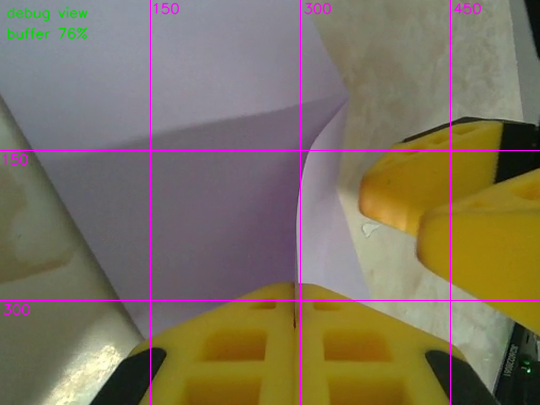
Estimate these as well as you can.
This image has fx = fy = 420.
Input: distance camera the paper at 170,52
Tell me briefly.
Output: Roughly 4.5 in from the viewpoint.
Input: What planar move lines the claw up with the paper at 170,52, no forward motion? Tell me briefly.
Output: 1.3 in left and 1.8 in up, roughly.
